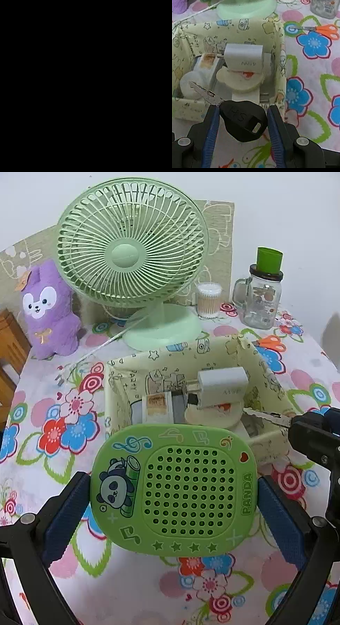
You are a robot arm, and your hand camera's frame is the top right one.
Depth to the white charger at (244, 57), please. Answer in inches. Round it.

9 in

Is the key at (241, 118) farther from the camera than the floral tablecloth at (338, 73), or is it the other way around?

the floral tablecloth

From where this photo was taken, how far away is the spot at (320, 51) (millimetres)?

339 mm

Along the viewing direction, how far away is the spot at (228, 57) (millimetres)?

238 mm

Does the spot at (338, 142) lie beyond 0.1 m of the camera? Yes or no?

yes

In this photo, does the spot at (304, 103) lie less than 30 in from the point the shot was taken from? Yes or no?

yes

